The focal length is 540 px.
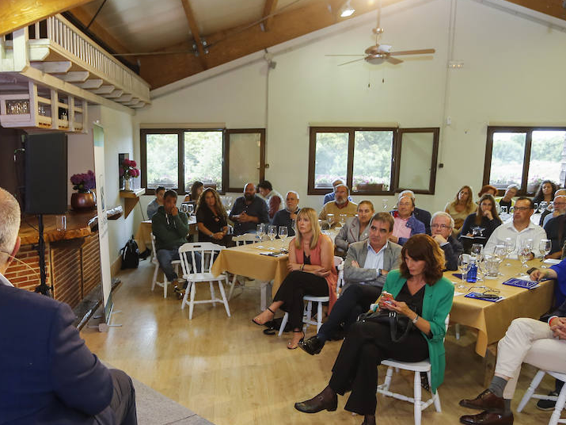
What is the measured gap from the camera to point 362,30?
10.7 m

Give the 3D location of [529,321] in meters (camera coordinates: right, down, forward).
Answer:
(1.57, 0.72, 3.81)

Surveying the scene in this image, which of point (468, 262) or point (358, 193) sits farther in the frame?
point (358, 193)

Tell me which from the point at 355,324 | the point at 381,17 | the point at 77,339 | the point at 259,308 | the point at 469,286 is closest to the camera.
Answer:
the point at 77,339

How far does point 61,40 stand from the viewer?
4.67m

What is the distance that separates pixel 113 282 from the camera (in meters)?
6.63

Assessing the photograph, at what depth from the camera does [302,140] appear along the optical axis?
1072 centimetres

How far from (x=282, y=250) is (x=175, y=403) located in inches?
89.8

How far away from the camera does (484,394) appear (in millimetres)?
3839

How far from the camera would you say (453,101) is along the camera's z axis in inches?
426

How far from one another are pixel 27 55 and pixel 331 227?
4.41 metres

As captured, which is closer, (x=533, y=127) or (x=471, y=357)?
(x=471, y=357)

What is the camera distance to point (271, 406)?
3743 millimetres

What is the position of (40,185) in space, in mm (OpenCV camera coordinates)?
(-1665, -190, 3525)

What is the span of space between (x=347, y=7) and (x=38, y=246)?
5919 millimetres

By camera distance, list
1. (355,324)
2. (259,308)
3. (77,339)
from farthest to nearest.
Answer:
(259,308), (355,324), (77,339)

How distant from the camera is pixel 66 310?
1.55m

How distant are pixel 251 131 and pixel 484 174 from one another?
439 centimetres

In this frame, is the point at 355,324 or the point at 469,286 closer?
the point at 355,324

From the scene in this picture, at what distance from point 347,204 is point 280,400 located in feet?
14.0

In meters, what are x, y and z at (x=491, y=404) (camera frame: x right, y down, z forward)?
(1.34, 1.27, 3.75)

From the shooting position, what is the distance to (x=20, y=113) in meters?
4.84

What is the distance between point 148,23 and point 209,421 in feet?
20.7
